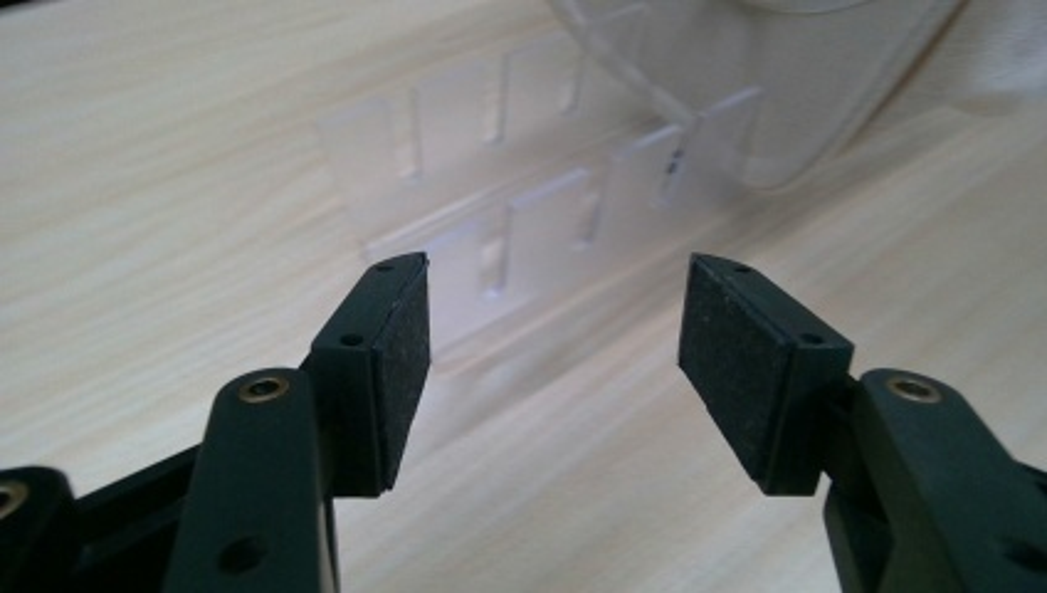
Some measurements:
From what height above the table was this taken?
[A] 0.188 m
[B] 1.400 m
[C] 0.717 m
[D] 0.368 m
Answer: [A] 0.188 m
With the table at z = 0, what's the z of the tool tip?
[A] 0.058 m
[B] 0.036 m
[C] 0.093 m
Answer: [C] 0.093 m
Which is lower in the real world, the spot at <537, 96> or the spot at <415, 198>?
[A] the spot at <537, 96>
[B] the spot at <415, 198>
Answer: [B] the spot at <415, 198>
